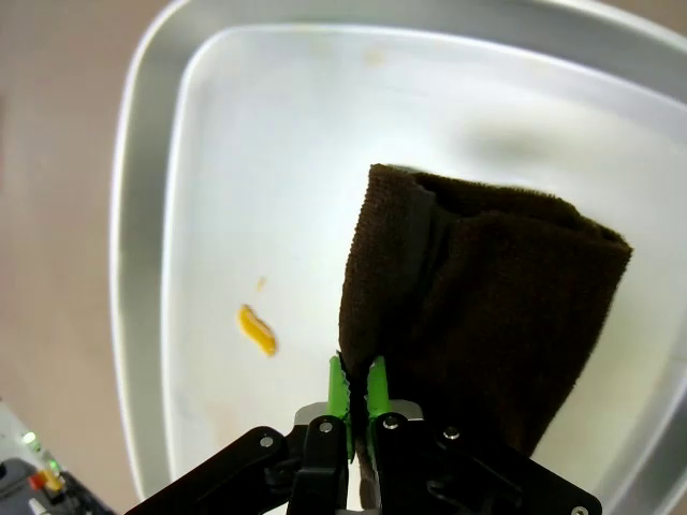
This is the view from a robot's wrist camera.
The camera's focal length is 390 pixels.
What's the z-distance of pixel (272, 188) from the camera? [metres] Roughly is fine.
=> 0.17 metres
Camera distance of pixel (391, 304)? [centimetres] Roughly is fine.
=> 14 centimetres
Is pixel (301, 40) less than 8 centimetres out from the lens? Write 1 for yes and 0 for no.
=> 0
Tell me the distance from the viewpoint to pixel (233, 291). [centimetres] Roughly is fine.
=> 18 centimetres
